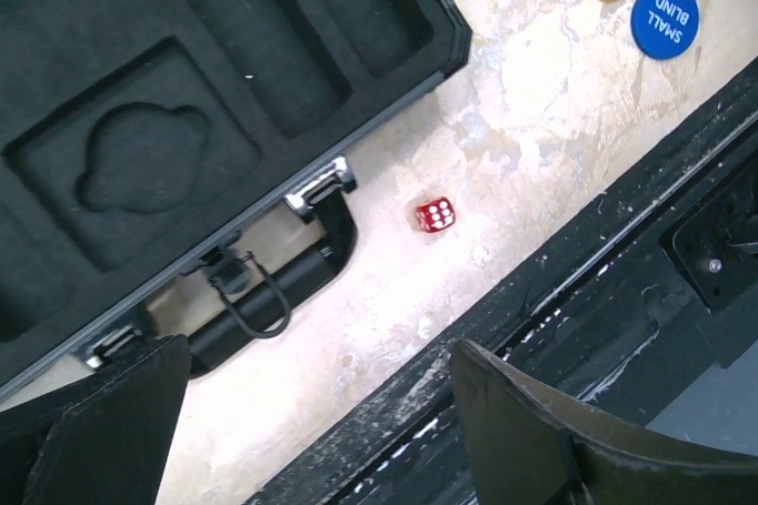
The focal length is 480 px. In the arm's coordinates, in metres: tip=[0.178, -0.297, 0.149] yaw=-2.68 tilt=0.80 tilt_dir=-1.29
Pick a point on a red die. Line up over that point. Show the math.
Red die: at (436, 211)
Spot straight below the gripper: (290, 301)
Offset right in the image ≈ 0.085 m
Offset up in the image ≈ 0.050 m
Image right, in the arm's axes = (cos(yaw), sin(yaw)) = (cos(-2.68), sin(-2.68)) = (-0.895, -0.445)
Image up, in the arm's axes = (-sin(yaw), cos(yaw)) = (0.445, -0.895)
Move = offset right · image right + offset up · image up = 0.085 · (-0.895, -0.445) + 0.050 · (0.445, -0.895) = (-0.054, -0.083) m
Goal = tip + move = (0.178, -0.297) + (-0.054, -0.083) = (0.124, -0.380) m
Length of the move = √((-0.054)² + (-0.083)²) = 0.099 m
Lined up to begin with (within 0.02 m)? 0.099 ≥ 0.02, so no
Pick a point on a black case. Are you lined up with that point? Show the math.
Black case: at (92, 130)
Spot straight below the gripper: (290, 301)
Offset right in the image ≈ -0.093 m
Offset up in the image ≈ 0.083 m
Image right, in the arm's axes = (cos(yaw), sin(yaw)) = (cos(-2.68), sin(-2.68)) = (-0.895, -0.445)
Image up, in the arm's axes = (-sin(yaw), cos(yaw)) = (0.445, -0.895)
Move = offset right · image right + offset up · image up = -0.093 · (-0.895, -0.445) + 0.083 · (0.445, -0.895) = (0.120, -0.033) m
Goal = tip + move = (0.178, -0.297) + (0.120, -0.033) = (0.298, -0.330) m
Length of the move = √(0.120² + (-0.033)²) = 0.124 m
Lined up (within 0.02 m)? 0.124 ≥ 0.02, so no
